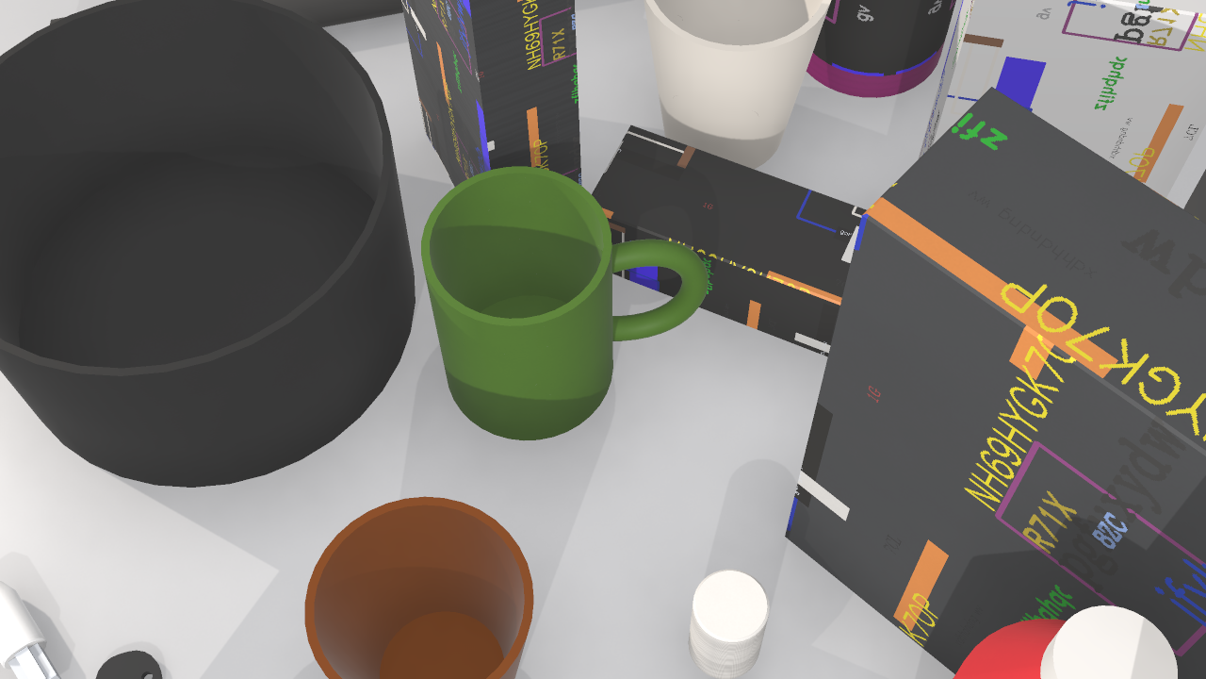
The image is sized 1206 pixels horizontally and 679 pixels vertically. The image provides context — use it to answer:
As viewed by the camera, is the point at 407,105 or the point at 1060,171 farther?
the point at 407,105

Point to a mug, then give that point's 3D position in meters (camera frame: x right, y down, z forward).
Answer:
(531, 270), at (-0.028, -0.028, 0.609)

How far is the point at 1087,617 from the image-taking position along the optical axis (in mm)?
377

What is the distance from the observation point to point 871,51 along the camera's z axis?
0.653 metres

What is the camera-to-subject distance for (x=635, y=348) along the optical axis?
61.7 cm

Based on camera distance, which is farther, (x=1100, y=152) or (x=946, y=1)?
(x=946, y=1)

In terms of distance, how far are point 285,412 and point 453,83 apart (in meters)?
0.137

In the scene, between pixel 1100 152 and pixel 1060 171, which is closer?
pixel 1060 171

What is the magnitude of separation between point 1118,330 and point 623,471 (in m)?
0.254

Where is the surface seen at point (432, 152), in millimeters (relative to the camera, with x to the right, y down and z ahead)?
(-75, -82, 667)

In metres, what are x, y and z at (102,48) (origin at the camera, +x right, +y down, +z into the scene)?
(-0.198, -0.115, 0.600)

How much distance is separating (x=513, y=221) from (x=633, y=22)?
6.63 inches

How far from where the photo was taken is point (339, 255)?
0.636 metres

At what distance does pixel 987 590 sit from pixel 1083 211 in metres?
0.147

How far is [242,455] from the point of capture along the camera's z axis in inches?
22.48

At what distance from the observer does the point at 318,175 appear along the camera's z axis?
0.657 meters

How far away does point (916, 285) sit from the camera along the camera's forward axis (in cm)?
39.4

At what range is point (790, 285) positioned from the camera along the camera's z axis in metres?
0.582
